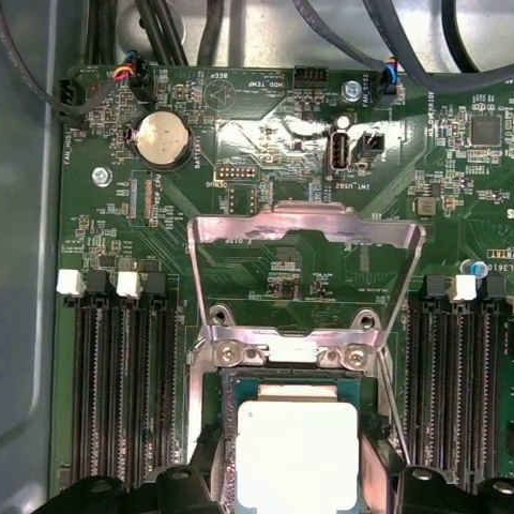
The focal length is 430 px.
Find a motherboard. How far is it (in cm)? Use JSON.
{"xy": [248, 161], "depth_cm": 16.3}
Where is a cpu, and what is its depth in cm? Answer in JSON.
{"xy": [296, 443], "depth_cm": 14.9}
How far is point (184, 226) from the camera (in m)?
0.163
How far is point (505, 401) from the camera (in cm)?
15.1
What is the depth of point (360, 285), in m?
0.162
